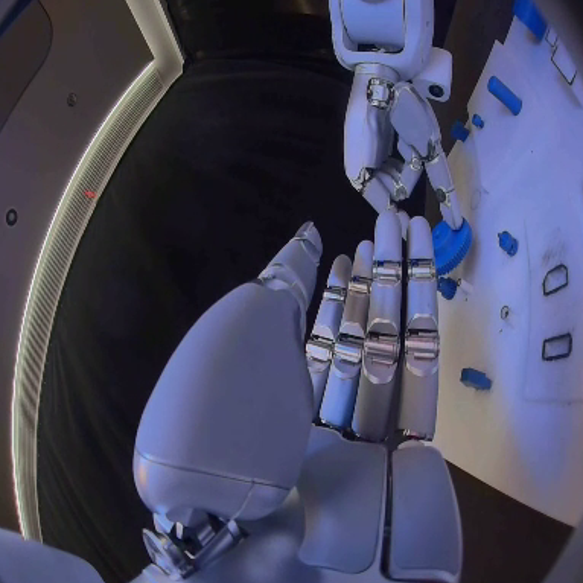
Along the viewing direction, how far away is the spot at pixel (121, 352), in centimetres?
~58.2 centimetres.
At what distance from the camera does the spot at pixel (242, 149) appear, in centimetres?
~73.5 centimetres.
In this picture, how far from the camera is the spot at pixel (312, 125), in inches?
~28.7 inches.
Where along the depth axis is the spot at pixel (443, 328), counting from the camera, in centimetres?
~22.7 centimetres.
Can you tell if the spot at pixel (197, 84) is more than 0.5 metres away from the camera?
Yes.
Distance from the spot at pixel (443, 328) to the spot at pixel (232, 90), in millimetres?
~1203 millimetres.
